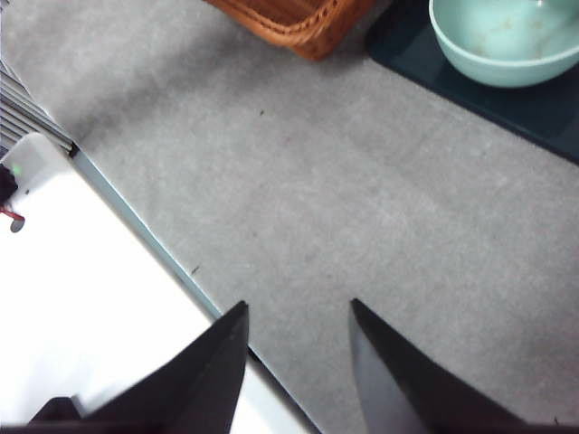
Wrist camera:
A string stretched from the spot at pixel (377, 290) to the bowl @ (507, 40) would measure 0.226 metres.
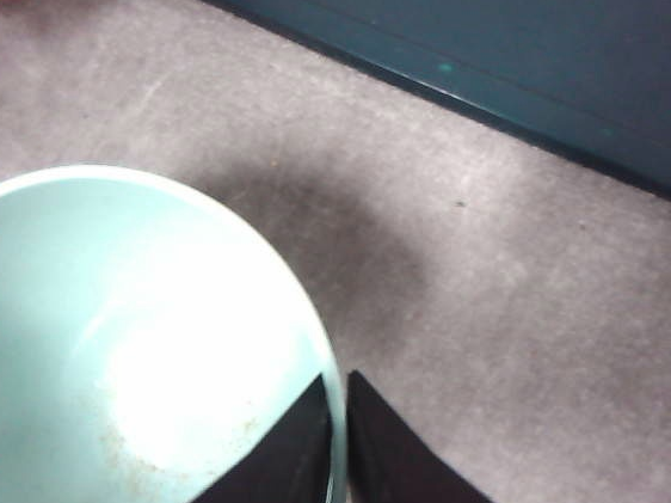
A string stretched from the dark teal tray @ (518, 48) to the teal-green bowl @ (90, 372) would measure 0.160 metres.
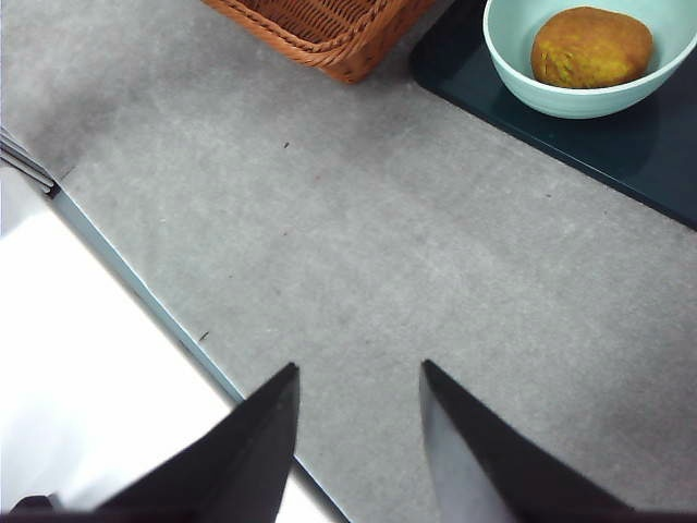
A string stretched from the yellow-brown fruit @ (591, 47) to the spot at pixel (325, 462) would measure 0.292 metres.
